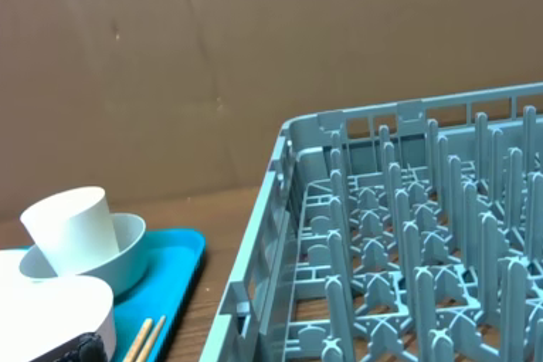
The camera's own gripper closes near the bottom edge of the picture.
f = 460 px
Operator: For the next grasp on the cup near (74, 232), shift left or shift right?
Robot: Confirmed: left.
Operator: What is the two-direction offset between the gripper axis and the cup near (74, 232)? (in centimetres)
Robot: Go 23.8 centimetres to the left and 14.3 centimetres down.
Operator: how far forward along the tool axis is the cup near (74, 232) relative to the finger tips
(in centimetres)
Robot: I'd say 30.0 centimetres.
